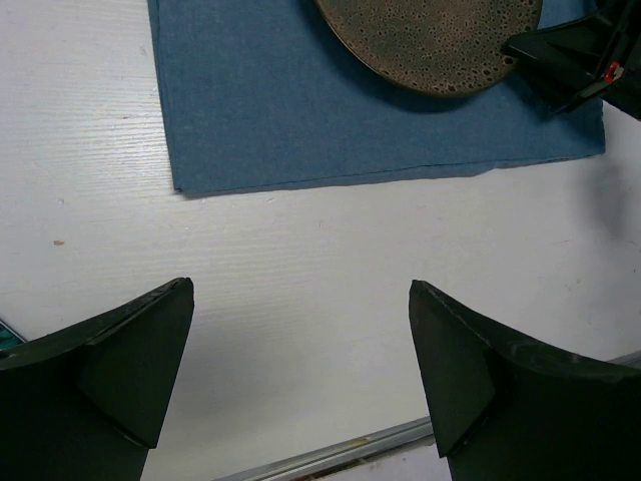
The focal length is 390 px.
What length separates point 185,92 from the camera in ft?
0.975

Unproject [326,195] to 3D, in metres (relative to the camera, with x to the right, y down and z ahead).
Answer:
(0.011, -0.042, 0.344)

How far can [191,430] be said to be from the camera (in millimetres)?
316

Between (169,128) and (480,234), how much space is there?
0.310 m

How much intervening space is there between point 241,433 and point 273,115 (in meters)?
0.266

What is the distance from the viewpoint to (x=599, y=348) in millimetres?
475

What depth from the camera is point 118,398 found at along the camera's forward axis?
96mm

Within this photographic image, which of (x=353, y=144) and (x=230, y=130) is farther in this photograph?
(x=353, y=144)

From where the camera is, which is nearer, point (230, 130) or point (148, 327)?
point (148, 327)

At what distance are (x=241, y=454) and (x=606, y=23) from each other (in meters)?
0.498

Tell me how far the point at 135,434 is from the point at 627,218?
0.579m

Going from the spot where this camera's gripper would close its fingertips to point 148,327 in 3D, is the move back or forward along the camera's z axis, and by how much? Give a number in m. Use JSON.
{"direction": "back", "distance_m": 0.037}

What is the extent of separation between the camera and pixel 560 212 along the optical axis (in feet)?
1.444

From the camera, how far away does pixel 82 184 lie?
0.919 ft

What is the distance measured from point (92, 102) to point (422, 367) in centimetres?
28.3

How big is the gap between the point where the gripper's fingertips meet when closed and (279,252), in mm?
185

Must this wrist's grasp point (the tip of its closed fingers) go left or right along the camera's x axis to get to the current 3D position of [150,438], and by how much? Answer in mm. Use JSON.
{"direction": "left", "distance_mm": 42}

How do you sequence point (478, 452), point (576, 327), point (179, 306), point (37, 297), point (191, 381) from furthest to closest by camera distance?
point (576, 327) > point (191, 381) > point (37, 297) > point (179, 306) > point (478, 452)

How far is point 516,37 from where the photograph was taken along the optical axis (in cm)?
36.1

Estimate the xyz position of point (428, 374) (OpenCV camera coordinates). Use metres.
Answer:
(0.036, 0.041, 0.124)

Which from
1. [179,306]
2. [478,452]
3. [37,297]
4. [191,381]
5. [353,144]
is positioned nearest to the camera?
[478,452]

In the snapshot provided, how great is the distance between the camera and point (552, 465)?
6.4cm

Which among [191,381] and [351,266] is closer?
[191,381]

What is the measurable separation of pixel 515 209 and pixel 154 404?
409 millimetres

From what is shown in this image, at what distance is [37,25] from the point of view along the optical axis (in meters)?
0.266

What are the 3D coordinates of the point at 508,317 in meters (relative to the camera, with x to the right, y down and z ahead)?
(0.211, 0.079, 0.423)

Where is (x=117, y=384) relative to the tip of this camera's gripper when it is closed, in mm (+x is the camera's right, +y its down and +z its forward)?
(-42, 17, -54)
